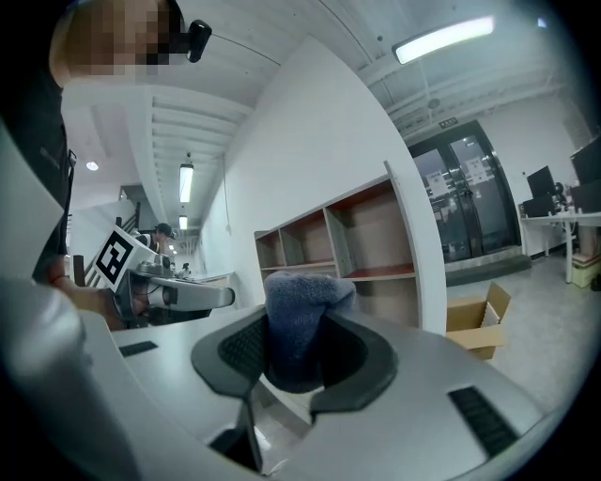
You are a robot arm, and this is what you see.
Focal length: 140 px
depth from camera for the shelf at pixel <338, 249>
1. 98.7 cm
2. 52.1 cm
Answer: 2. 52.1 cm
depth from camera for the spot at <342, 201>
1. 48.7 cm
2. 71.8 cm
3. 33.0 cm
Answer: 1. 48.7 cm
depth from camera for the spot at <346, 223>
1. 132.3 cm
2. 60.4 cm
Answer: 2. 60.4 cm
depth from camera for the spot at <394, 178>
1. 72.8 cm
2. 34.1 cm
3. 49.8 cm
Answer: 2. 34.1 cm
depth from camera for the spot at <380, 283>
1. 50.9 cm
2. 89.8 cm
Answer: 1. 50.9 cm
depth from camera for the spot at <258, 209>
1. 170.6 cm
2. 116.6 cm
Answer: 2. 116.6 cm
